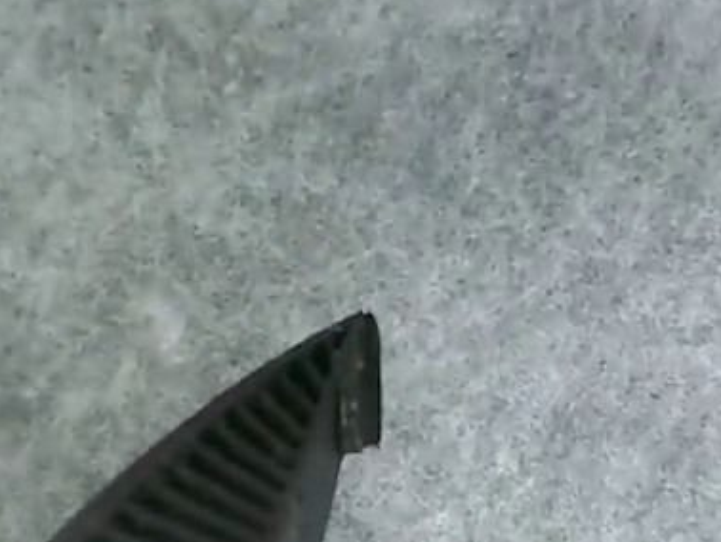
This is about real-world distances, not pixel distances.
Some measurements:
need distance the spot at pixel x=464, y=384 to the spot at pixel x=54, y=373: About 0.070 m, straight-line.
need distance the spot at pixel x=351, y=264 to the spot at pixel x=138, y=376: About 0.041 m, straight-line.
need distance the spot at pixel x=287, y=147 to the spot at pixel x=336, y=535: About 0.070 m, straight-line.
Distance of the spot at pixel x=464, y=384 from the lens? It's about 0.155 m away.
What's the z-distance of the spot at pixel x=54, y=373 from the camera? Looks like 0.154 m.
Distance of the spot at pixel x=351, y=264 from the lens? The spot at pixel x=351, y=264 sits about 0.150 m away.
